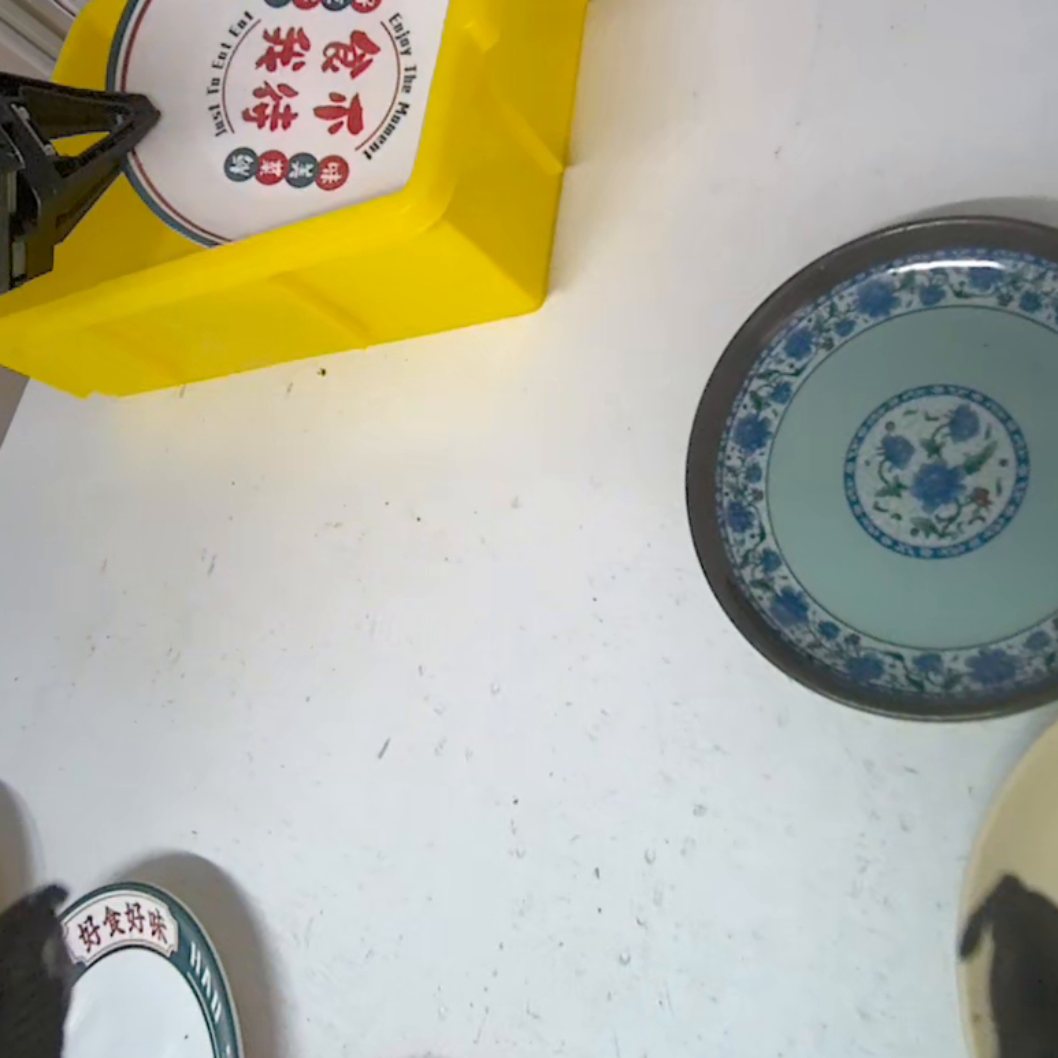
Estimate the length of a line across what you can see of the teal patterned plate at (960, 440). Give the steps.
True size ≈ 14.8 cm
Edge pixels: (956, 219), (956, 717)
Size in pixels = 717 − 219 = 498 px
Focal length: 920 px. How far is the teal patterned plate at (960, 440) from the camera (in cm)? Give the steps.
Distance from the camera = focal length × true size / size in pixels = 920 × 14.8 / 498 = 27.3 cm
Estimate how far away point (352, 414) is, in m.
0.458
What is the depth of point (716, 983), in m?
0.272
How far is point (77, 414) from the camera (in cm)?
61.6
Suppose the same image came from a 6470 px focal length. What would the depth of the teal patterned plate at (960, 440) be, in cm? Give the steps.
Distance from the camera = focal length × true size / size in pixels = 6470 × 14.8 / 498 = 192.3 cm
